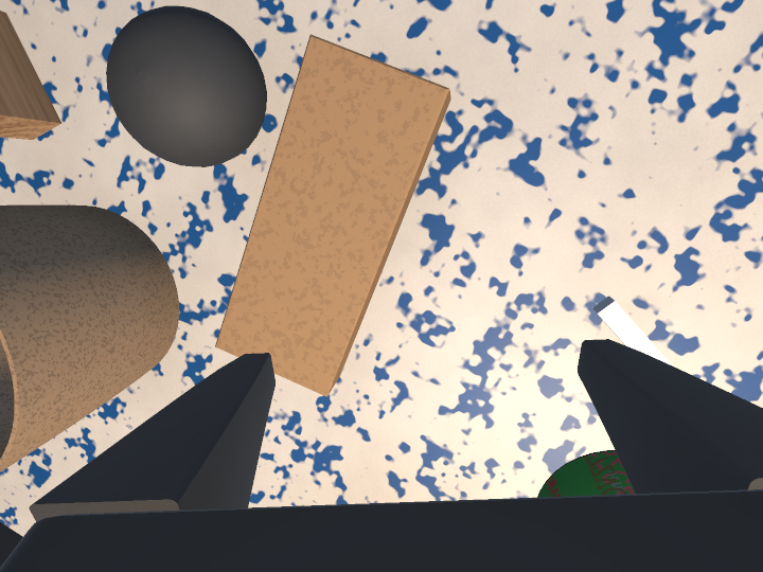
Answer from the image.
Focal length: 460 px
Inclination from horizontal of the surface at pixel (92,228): 87°
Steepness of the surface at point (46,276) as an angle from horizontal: 89°
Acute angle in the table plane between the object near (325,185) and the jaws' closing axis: 66°
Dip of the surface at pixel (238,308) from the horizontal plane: 0°
